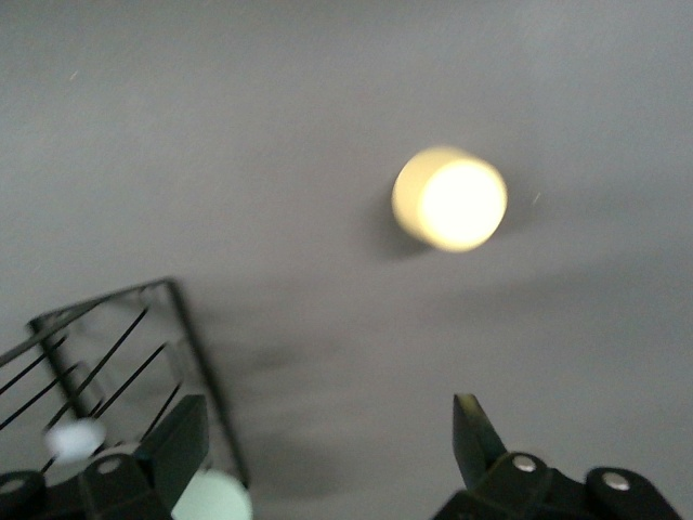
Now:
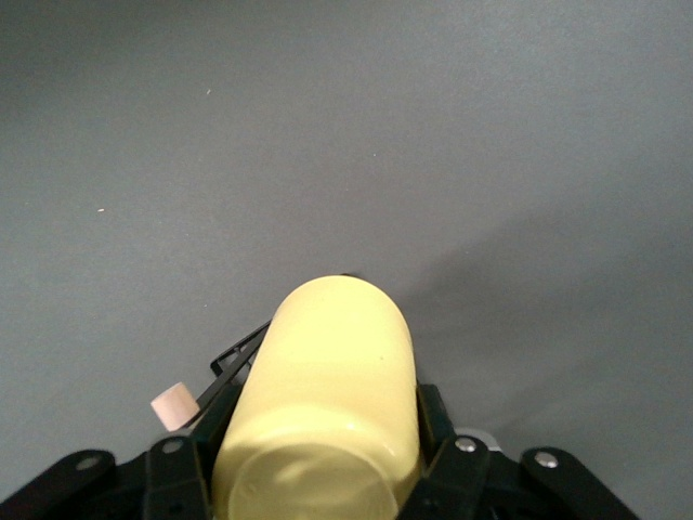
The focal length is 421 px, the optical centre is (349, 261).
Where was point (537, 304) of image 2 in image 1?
[325, 348]
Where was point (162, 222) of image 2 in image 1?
[5, 182]
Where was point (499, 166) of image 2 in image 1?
[324, 229]
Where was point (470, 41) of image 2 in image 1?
[329, 112]
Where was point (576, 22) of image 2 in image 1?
[424, 127]
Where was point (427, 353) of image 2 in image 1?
[224, 361]
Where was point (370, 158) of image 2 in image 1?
[214, 187]
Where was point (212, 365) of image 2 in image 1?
[35, 321]
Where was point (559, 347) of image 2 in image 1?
[333, 384]
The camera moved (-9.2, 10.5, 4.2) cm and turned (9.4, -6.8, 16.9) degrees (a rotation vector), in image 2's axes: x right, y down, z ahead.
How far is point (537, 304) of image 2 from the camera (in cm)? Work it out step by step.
In image 1: (325, 348)
Lens distortion: small
Corrected for the turn = (325, 348) rotated by (-9.4, 6.8, -16.9) degrees = (413, 419)
Shift in x = 413 - 537 = -124 px
Pixels from centre = 413 - 349 = 64 px
Depth = (focal length * move right - pixels from centre * move ahead) / shift = (421 * (-9.2) - 64 * 4.2) / (-124) = (-3873.2 - 268.8) / (-124) = -4142 / (-124) = 33.4 cm
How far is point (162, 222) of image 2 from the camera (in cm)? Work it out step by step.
In image 1: (5, 182)
Lens distortion: small
Corrected for the turn = (5, 182) rotated by (-9.4, 6.8, -16.9) degrees = (83, 342)
Shift in y = 342 - 222 = 120 px
Pixels from centre = 342 - 261 = 81 px
Depth = (focal length * move down - pixels from centre * move ahead) / shift = (421 * 10.5 - 81 * 4.2) / 120 = (4420.5 - 340.2) / 120 = 4080.3 / 120 = 34.0 cm
